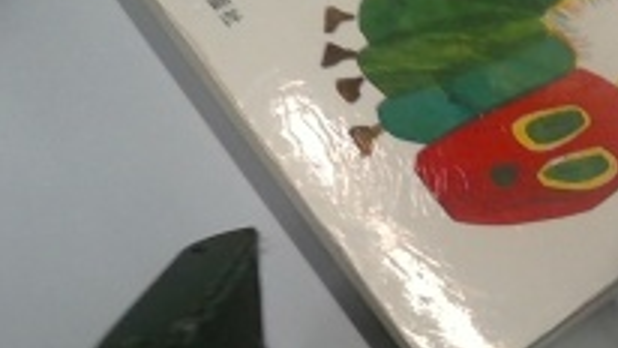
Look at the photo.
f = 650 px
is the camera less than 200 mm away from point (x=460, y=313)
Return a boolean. true
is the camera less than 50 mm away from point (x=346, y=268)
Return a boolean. false
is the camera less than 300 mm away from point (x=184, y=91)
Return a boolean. true
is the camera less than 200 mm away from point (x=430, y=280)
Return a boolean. true
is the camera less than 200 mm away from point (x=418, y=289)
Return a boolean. true
